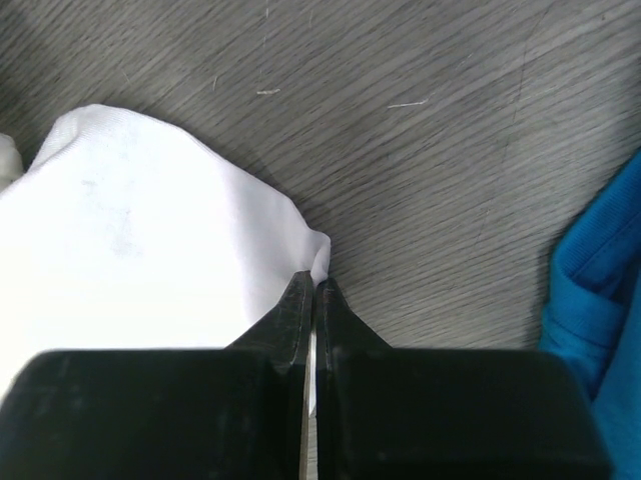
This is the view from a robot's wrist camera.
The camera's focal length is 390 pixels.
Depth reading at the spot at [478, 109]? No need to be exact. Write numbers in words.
Twelve centimetres

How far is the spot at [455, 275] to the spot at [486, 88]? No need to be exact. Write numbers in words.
Six centimetres

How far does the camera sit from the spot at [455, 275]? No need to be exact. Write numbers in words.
Fourteen centimetres

